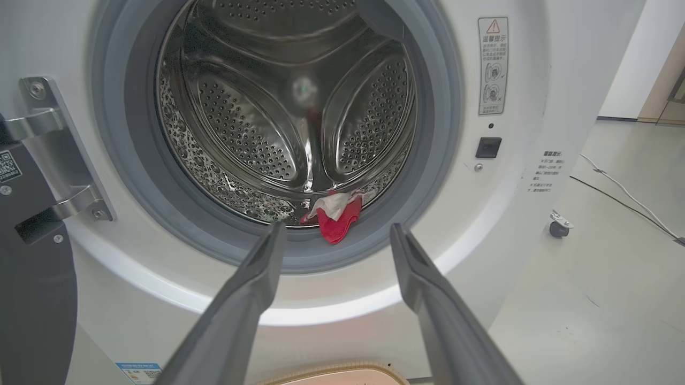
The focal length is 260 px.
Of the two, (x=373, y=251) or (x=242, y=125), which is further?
(x=242, y=125)

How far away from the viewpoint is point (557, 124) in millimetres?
219

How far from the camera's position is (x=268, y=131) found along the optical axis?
576 millimetres

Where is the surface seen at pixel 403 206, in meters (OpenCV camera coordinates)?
(0.062, -0.001, 0.273)

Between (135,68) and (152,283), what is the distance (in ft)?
0.736

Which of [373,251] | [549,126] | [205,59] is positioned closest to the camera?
[549,126]

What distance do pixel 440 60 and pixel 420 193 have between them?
120 mm

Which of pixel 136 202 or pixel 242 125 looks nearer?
pixel 136 202

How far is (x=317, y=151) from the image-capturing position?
23.95 inches

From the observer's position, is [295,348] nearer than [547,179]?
No

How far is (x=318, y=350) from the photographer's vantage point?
0.395 meters

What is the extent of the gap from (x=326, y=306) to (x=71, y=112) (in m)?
0.321

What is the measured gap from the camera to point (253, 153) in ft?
1.970

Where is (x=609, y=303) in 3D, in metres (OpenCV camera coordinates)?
(0.736, 0.269, 0.696)

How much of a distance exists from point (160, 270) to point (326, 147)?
41.0 cm

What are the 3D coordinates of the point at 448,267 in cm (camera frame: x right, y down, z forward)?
(12.1, 7.0, 30.3)

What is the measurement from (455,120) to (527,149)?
0.074 metres

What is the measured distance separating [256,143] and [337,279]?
40.0 centimetres

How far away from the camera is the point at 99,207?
25.3 cm

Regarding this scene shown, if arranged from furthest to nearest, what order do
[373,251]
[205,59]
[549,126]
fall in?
[205,59] → [373,251] → [549,126]

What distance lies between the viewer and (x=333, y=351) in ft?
1.319

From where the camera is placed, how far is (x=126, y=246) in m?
0.281

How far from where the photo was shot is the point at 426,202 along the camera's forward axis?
27.3cm
